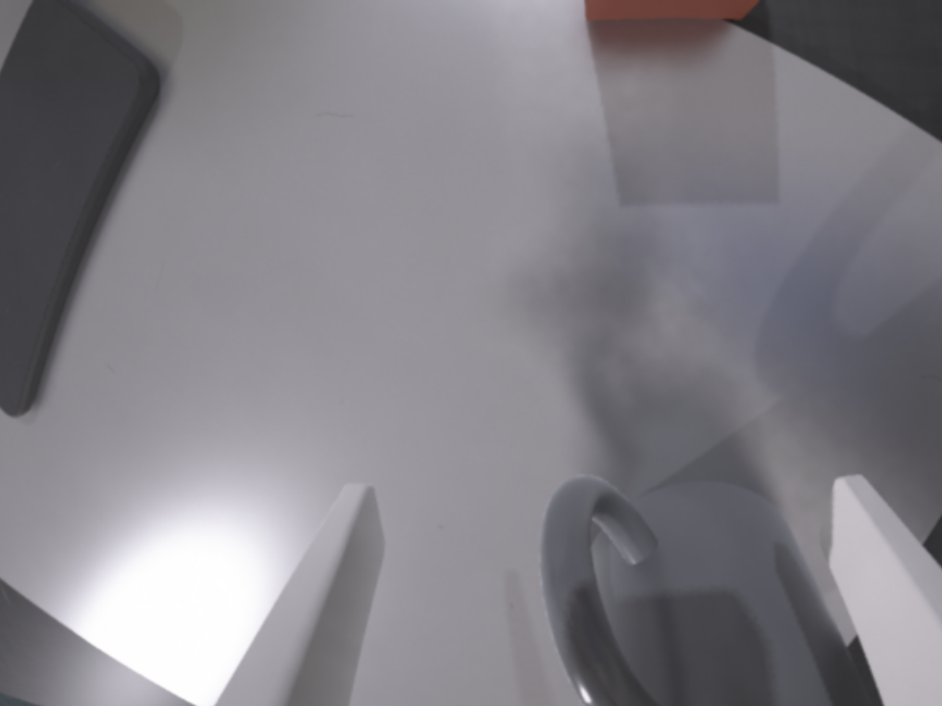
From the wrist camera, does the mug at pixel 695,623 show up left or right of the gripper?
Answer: right
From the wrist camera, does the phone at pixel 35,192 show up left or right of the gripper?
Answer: left
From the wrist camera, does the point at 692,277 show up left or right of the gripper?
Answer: right
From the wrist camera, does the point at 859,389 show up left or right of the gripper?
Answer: right
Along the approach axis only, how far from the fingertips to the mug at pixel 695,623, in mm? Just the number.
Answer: 11
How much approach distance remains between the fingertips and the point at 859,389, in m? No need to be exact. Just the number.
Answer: 0.07
